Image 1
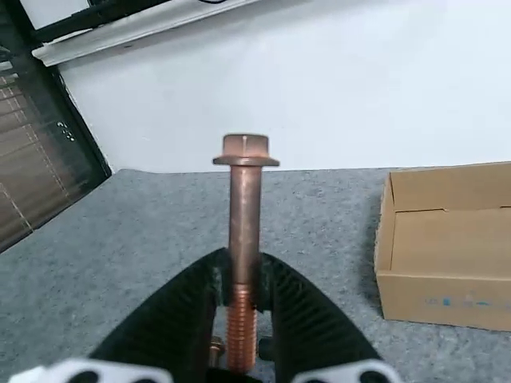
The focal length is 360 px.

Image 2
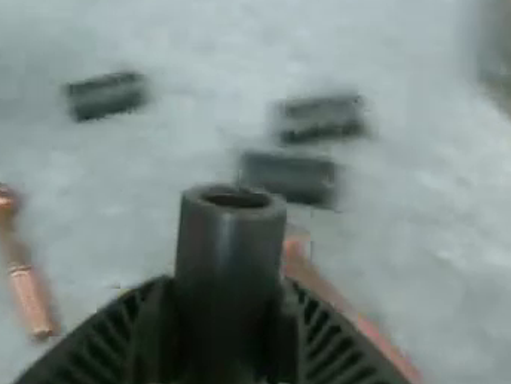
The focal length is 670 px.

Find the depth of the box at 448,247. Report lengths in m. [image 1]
The box at 448,247 sits about 0.336 m away.
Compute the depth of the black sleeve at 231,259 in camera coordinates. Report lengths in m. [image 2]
It's roughly 0.111 m from the lens.
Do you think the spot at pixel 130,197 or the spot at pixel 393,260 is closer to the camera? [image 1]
The spot at pixel 393,260 is closer.
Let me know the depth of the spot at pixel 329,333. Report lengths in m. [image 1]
0.090 m from the camera.
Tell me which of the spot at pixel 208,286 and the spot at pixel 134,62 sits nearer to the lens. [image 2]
The spot at pixel 208,286, by the look of it.
